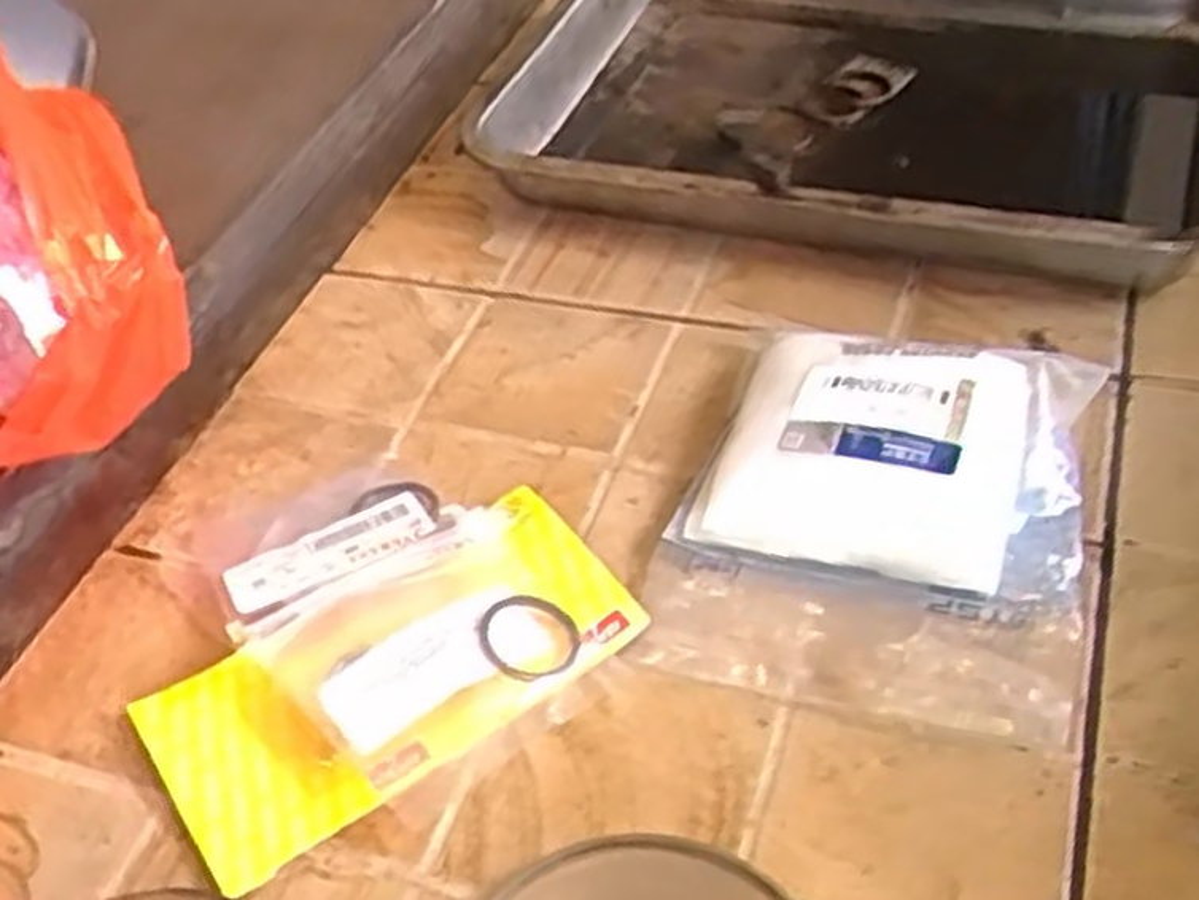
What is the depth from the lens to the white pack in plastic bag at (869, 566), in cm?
49.9
